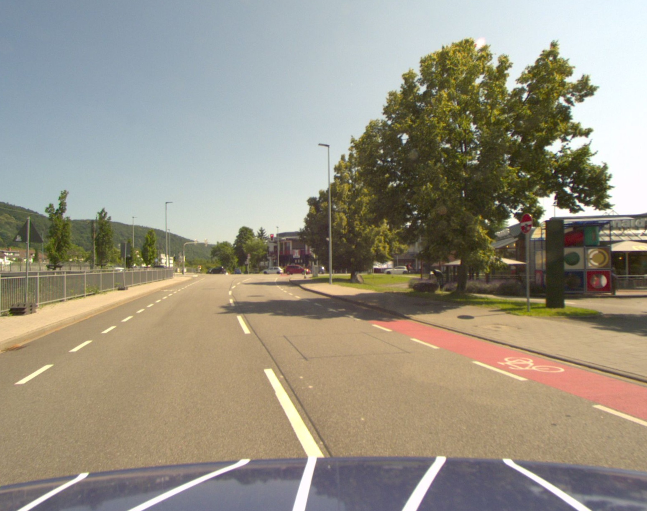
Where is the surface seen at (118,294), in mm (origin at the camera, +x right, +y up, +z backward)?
(-11510, -2184, -21016)

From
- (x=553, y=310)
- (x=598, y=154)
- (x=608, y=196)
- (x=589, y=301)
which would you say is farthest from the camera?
(x=589, y=301)

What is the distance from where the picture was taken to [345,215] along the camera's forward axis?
3261 cm

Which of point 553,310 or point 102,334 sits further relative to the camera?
point 553,310

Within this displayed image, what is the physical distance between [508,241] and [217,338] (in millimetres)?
29623

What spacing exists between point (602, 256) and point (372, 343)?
59.2ft

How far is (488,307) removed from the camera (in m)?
13.0

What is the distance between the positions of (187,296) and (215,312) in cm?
837

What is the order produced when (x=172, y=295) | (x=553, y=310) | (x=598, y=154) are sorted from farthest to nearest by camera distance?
(x=172, y=295), (x=598, y=154), (x=553, y=310)

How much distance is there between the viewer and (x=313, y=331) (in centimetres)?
942

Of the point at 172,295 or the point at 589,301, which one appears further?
the point at 172,295

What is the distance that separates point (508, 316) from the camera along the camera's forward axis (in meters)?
11.2

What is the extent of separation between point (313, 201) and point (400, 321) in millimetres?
23663

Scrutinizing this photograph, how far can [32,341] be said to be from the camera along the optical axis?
852 cm

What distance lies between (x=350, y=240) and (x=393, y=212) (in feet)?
55.4

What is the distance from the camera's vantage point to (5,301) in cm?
1133

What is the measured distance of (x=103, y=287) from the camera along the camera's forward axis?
2065 centimetres

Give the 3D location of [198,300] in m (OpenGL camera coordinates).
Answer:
(-5.95, -2.16, -17.79)

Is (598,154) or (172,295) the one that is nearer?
(598,154)

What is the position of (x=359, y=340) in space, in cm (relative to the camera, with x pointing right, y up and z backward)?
(79, -191, -846)

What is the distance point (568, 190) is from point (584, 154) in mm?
1292

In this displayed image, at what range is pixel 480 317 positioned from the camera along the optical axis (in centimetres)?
1127

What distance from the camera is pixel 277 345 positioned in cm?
777
